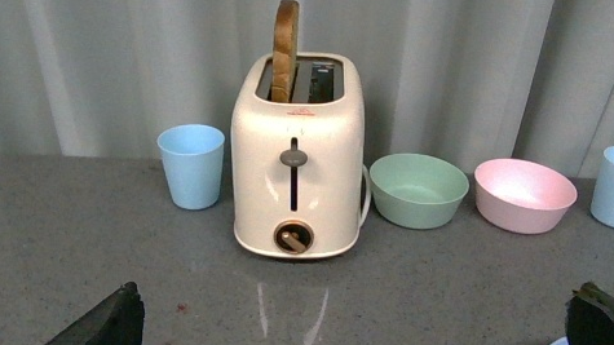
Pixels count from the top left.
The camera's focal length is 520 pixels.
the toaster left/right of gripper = Left.
